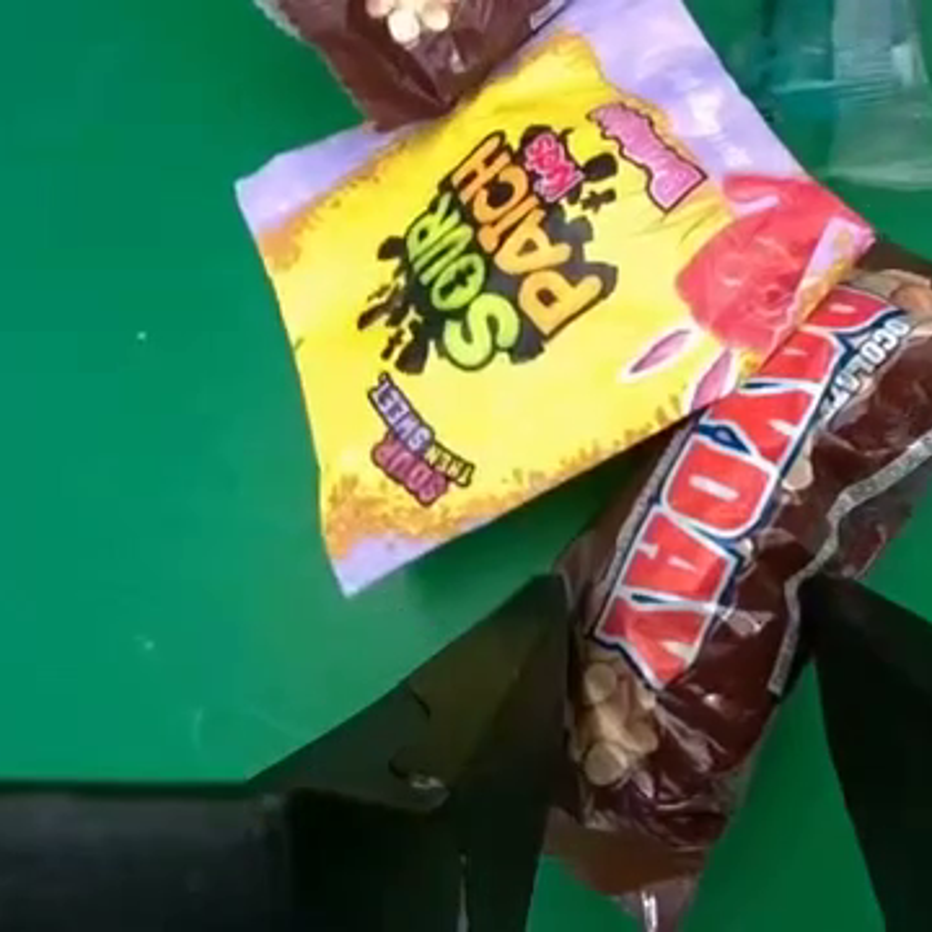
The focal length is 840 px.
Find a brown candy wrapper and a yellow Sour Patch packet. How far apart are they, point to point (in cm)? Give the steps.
Brown candy wrapper: pixel (777, 490), depth ≈ 9.2 cm
Yellow Sour Patch packet: pixel (550, 257), depth ≈ 10.4 cm
Offset in the image plane ≈ 3.8 cm
Depth offset = 10.4 − 9.2 = 1.2 cm
Straight-line distance = √(offset in the image plane² + depth offset²) = √(3.8² + 1.2²) = 4.0 cm
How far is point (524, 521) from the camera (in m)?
0.125
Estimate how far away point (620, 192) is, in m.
0.103
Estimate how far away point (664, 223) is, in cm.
10.0
